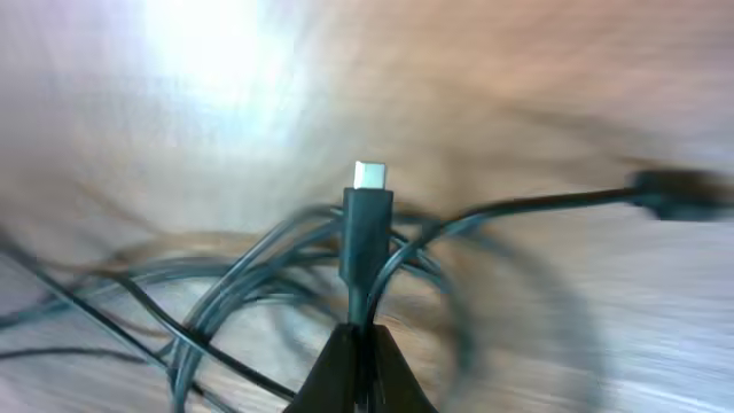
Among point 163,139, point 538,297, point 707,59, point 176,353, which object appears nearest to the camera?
point 707,59

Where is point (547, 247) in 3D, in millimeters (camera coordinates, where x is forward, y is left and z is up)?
(113, -56, -13)

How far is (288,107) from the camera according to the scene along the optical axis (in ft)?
0.403

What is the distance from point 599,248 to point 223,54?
0.134 meters

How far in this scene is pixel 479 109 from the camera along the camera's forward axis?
0.107 metres

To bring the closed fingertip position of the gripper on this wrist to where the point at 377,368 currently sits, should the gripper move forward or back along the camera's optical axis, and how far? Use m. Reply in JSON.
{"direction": "back", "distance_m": 0.026}

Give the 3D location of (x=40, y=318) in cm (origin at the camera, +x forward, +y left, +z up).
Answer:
(19.2, 16.8, -5.9)

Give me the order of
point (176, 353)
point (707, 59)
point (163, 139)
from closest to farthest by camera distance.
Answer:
point (707, 59) < point (163, 139) < point (176, 353)

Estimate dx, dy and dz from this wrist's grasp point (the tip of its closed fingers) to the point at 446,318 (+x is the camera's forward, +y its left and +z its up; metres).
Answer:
(0.034, -0.029, -0.004)

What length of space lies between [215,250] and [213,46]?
0.249ft

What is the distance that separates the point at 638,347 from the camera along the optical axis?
11.4 cm

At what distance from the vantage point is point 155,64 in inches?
5.18

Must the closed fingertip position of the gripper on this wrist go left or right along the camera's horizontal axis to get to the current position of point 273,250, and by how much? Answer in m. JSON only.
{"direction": "left", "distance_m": 0.034}

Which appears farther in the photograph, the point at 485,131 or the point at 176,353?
the point at 176,353

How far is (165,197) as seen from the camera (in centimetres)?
14.7

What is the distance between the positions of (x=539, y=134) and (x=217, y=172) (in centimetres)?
10.9

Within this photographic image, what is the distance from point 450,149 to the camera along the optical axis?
0.370 feet

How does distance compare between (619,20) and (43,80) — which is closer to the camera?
(619,20)

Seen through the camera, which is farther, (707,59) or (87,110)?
(87,110)

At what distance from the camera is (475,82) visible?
106mm

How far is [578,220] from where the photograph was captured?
4.28 inches

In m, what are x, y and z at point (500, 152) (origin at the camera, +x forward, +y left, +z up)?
(0.109, -0.040, 0.016)

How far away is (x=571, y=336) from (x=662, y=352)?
25mm

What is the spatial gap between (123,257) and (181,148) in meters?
0.063

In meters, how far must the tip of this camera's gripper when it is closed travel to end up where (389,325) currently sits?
0.044

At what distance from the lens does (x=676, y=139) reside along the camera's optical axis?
9.7 cm

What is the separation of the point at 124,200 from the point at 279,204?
7.2 cm
